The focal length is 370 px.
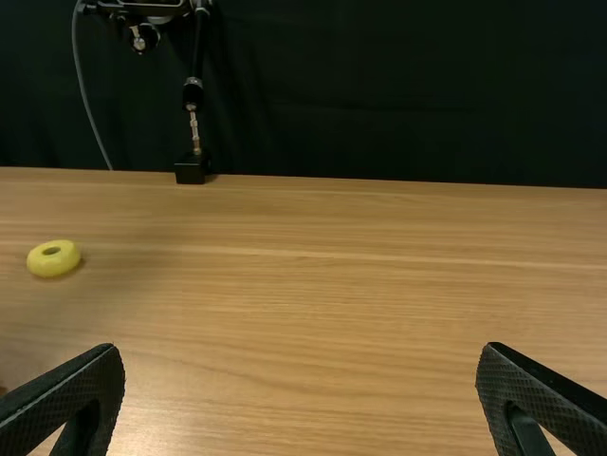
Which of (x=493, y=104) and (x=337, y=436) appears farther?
(x=493, y=104)

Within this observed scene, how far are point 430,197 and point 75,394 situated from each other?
1.809ft

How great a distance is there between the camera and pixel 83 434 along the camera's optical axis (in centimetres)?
8.1

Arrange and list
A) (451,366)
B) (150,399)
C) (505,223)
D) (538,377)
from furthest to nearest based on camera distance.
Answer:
(505,223) > (451,366) > (150,399) > (538,377)

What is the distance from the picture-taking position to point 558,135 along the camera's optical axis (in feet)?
2.050

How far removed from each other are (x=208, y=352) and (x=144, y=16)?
43.4cm

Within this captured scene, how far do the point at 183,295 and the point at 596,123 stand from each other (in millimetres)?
704

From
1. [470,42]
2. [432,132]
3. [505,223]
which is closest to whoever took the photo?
[505,223]

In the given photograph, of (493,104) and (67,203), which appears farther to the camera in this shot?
(493,104)

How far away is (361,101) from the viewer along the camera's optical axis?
64.0cm

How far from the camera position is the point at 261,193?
1.859 feet

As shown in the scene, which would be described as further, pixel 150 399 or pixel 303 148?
pixel 303 148

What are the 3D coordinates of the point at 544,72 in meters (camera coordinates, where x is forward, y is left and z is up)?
(0.584, -0.397, 0.252)

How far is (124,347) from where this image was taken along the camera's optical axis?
11.90 inches

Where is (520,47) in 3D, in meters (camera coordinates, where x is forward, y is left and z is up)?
(0.573, -0.350, 0.286)

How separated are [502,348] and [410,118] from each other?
618 millimetres

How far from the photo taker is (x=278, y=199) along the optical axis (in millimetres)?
550

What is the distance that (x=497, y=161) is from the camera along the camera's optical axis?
0.657 metres

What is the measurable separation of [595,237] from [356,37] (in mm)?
449

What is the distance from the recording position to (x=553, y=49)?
0.569 m

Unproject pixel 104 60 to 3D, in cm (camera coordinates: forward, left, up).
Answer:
(64.7, 34.2, 30.1)

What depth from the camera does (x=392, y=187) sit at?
0.590m
